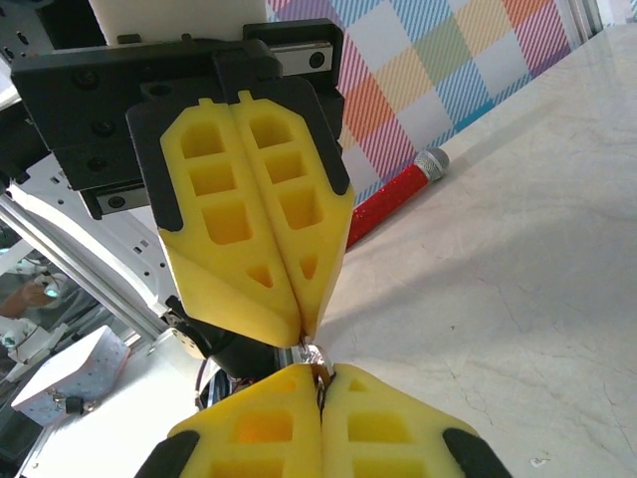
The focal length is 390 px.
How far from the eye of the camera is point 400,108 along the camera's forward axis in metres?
0.732

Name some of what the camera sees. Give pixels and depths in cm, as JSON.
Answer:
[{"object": "key", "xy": [317, 355], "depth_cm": 9.1}]

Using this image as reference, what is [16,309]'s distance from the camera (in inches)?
45.15

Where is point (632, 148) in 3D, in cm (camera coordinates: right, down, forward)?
(33.5, -9.6, 40.7)

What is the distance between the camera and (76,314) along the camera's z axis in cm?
123.8

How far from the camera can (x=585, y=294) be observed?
1.033 feet

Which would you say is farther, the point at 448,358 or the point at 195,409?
the point at 195,409

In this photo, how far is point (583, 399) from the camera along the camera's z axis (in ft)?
0.847

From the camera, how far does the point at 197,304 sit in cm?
10.0

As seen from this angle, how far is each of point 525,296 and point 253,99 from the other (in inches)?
12.86

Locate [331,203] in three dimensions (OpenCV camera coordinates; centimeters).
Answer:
(0.5, -1.0, 10.2)

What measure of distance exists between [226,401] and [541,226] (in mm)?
414

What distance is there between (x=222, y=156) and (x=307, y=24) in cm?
7.1

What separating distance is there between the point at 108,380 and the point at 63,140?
29.55 inches

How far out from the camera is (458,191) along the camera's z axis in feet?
1.785

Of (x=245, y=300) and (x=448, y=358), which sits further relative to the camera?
(x=448, y=358)

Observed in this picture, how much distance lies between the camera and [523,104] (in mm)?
630

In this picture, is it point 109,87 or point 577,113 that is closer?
point 109,87
